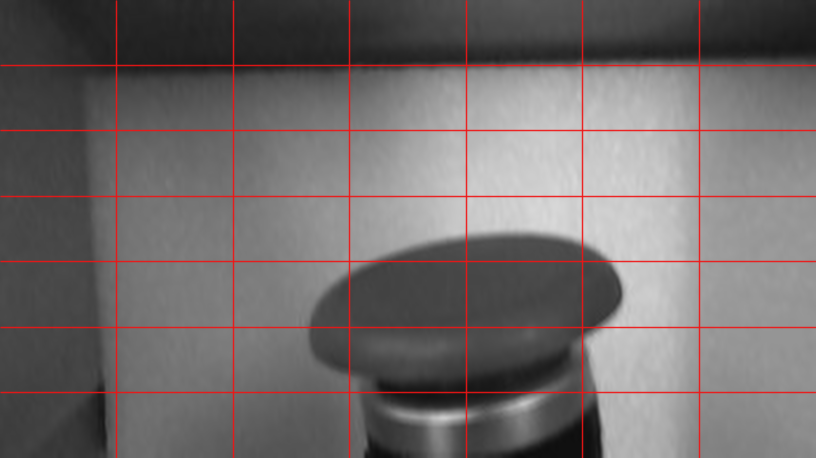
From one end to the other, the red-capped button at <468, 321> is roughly 1.6 inches.
